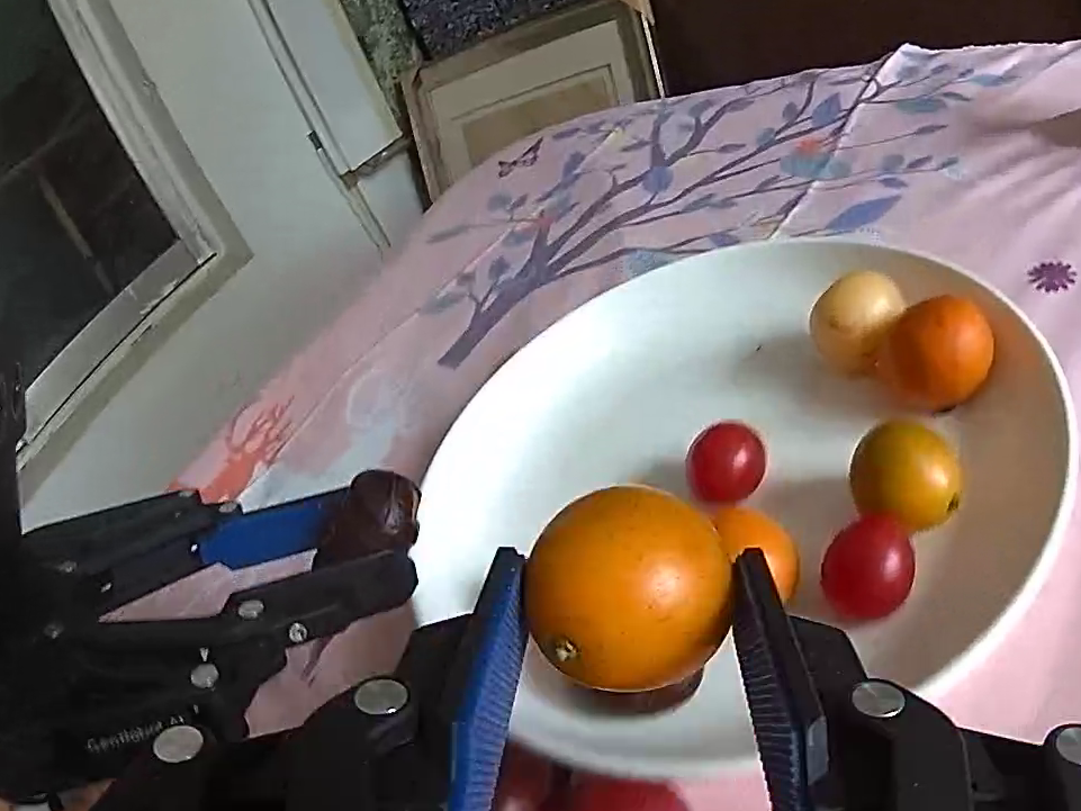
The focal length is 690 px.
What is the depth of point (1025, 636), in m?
0.18
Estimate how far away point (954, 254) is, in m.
0.34
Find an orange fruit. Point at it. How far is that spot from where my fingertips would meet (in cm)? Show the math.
Where the fingertips would meet: pixel (638, 585), depth ≈ 12.9 cm
Orange fruit: pixel (631, 589), depth ≈ 10.9 cm
Ahead = object depth - fingertip depth = 10.9 - 12.9 = -2.0 cm
Right of the fingertips ≈ -0.1 cm
Down from the fingertips ≈ -0.5 cm
Distance = √(ahead² + right² + down²) = √((-2.0)² + (-0.1)² + (-0.5)²) = 2.1 cm
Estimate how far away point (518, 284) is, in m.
0.49
